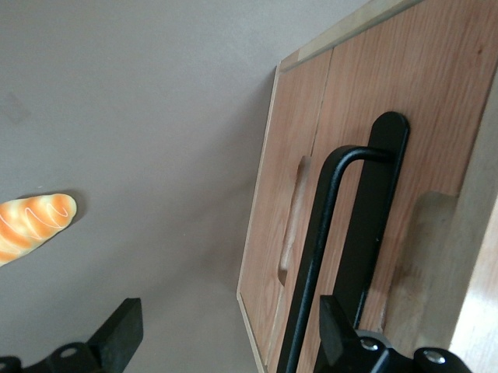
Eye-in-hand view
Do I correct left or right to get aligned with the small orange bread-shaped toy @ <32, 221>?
Left.
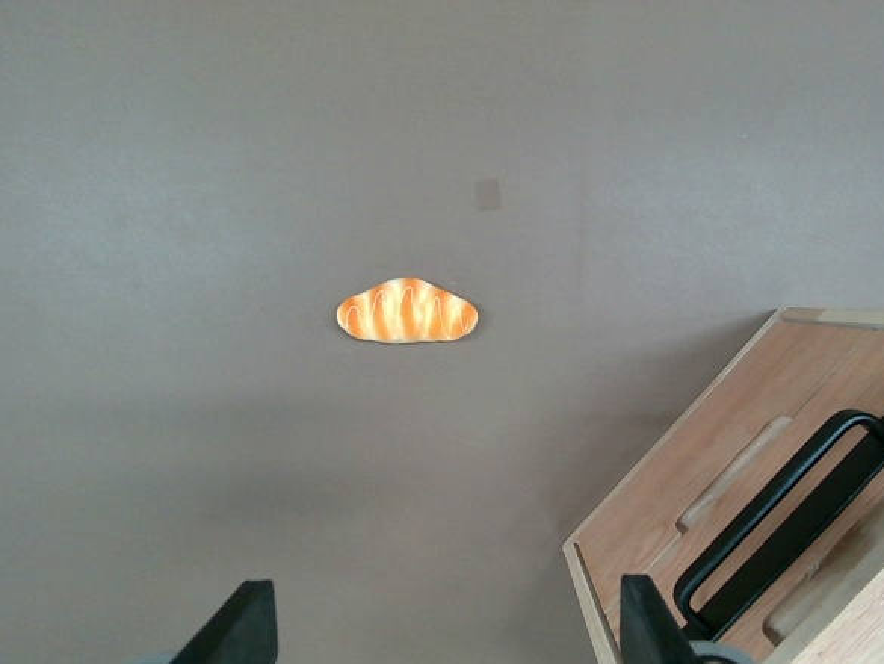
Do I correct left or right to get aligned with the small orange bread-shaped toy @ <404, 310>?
Left.
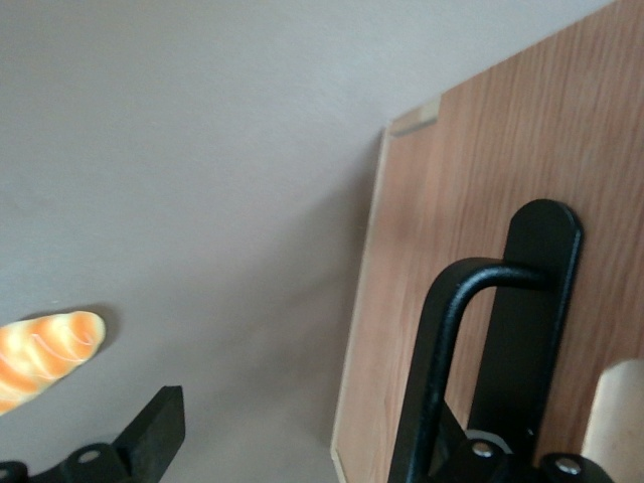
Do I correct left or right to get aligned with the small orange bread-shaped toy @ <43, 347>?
Left.
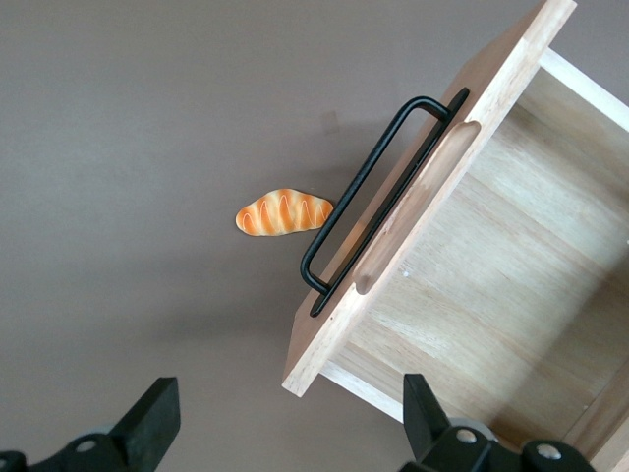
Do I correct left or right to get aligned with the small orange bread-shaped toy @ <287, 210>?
Left.
